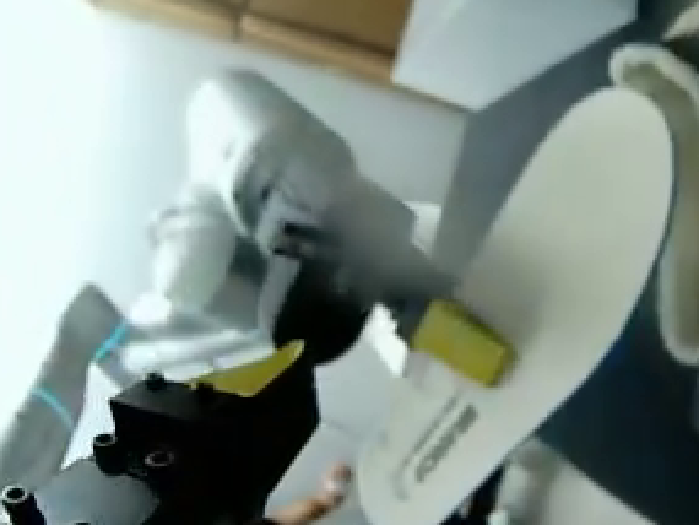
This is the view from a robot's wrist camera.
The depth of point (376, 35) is one hundred forty centimetres.
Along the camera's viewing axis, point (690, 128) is twenty centimetres out.
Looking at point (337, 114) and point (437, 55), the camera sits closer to point (437, 55).
